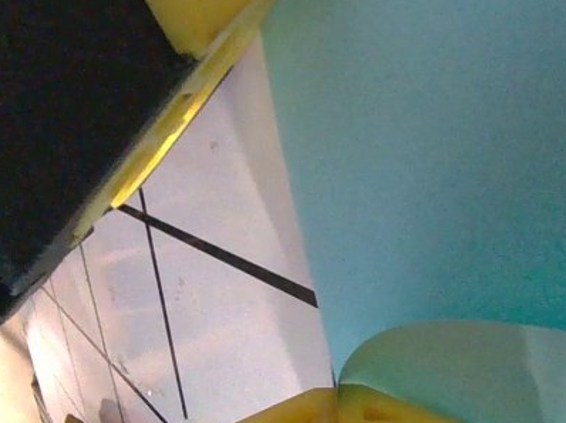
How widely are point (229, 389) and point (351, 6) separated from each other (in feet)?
0.42

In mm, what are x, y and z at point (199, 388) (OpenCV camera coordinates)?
(-29, 63, 202)

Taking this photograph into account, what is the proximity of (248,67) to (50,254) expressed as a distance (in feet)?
0.21

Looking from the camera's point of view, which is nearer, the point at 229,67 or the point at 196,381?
the point at 229,67

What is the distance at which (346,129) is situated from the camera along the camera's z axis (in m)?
0.10

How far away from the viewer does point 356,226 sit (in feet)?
0.35

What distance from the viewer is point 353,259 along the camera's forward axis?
11.0 cm

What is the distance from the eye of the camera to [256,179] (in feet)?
0.43

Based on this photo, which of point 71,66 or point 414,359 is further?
point 414,359

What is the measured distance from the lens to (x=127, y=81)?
0.07m

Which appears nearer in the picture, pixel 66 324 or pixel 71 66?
pixel 71 66

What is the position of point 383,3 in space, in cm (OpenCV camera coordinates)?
(1.6, -3.2, 8.6)

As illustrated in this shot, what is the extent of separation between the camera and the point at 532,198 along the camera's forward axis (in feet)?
0.24

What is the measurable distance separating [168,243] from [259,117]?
7.9 centimetres

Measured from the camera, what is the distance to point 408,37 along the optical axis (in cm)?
8.4

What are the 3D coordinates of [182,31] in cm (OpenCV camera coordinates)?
(-1.2, -2.1, 6.6)

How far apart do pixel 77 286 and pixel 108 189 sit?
0.871ft

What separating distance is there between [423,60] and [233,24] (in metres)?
0.03

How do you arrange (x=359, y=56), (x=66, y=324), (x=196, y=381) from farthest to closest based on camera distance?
(x=66, y=324)
(x=196, y=381)
(x=359, y=56)

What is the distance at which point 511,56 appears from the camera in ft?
0.23

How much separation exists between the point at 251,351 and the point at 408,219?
3.21 inches

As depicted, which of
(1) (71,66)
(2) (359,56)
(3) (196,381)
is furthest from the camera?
(3) (196,381)

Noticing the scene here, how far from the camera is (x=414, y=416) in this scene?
7.7 cm
